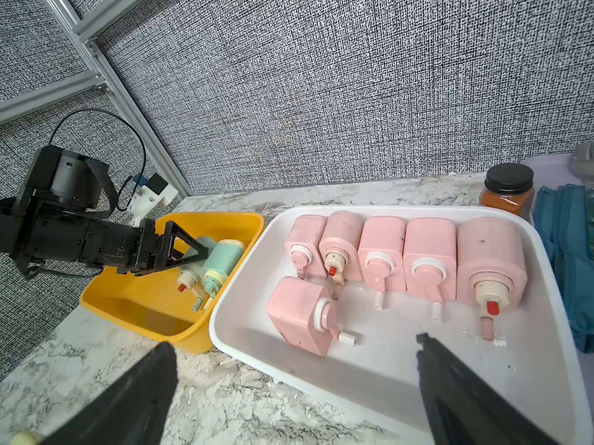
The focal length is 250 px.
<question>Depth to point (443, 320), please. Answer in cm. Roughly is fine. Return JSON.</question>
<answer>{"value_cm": 30}</answer>
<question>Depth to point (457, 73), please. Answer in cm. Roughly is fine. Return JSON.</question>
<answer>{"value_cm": 43}</answer>
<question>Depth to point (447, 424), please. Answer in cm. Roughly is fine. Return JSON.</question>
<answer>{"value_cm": 8}</answer>
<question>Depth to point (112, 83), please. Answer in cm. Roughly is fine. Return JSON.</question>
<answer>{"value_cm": 71}</answer>
